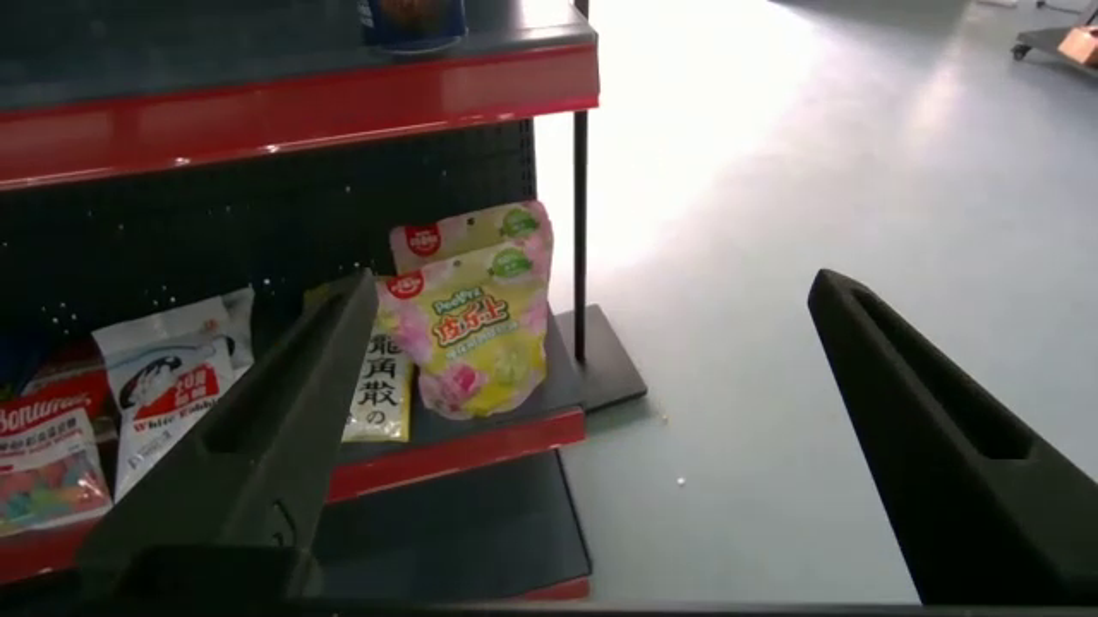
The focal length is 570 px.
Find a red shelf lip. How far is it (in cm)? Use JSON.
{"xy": [108, 137], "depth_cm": 31.8}
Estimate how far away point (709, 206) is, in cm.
183.9
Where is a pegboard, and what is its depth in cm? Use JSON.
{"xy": [124, 247], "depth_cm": 72.7}
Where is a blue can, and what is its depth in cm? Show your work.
Location: (402, 35)
Edges: (362, 26), (465, 26)
Apparent size = 465 - 362 = 103 px
Actual size ≈ 6.1 cm
Depth = focal length * actual size / apparent size = 570 * 6.1 / 103 = 33.8 cm
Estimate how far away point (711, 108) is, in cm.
221.2
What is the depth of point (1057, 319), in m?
1.56
